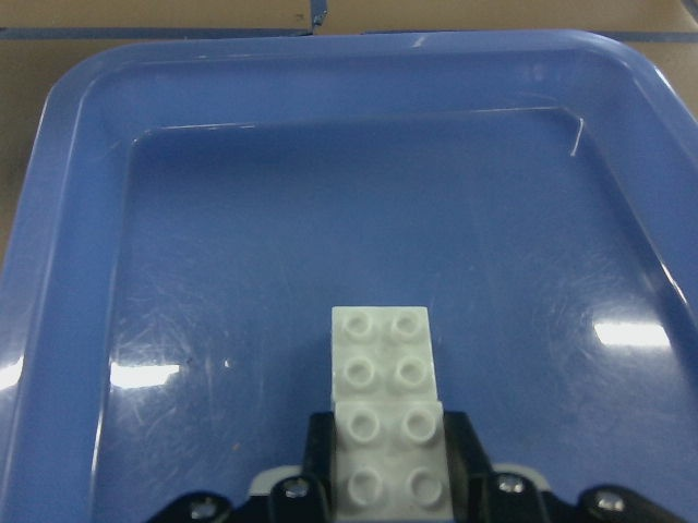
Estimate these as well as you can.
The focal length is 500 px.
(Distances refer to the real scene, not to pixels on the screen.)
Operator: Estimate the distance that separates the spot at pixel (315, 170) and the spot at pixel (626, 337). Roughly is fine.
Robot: 6 inches.
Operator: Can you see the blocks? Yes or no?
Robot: Yes.
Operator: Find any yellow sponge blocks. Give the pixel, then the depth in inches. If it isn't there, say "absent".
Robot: absent
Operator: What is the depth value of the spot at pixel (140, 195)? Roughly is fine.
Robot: 8 inches.
